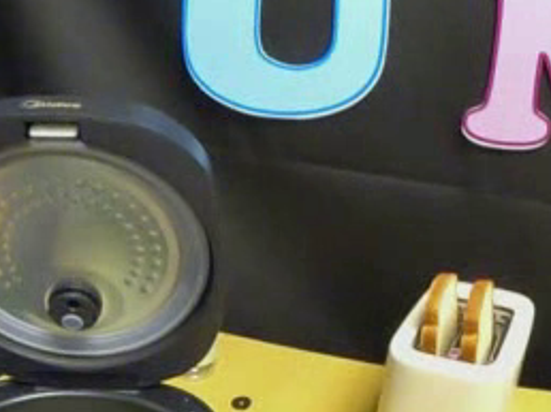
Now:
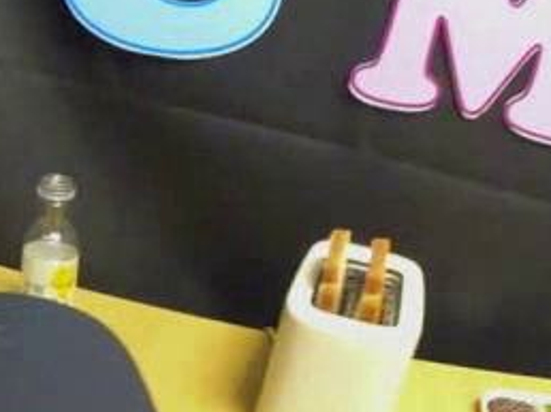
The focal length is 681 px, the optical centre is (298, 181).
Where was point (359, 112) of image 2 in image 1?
[476, 154]
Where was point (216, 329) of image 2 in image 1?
[350, 368]
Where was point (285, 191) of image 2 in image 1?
[415, 236]
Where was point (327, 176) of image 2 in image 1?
[453, 218]
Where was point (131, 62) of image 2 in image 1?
[257, 126]
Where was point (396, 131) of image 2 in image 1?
[514, 169]
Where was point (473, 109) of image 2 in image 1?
out of view
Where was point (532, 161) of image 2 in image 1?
out of view
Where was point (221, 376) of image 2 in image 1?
out of view
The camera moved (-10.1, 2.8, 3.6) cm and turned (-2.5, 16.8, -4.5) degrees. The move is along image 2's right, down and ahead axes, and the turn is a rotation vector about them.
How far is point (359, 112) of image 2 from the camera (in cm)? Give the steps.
Same point in image 1: (476, 154)
Lens distortion: too large to triangulate
Depth ≈ 85.5 cm
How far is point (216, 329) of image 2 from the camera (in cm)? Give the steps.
Same point in image 1: (350, 368)
Lens distortion: too large to triangulate
Depth ≈ 85.8 cm
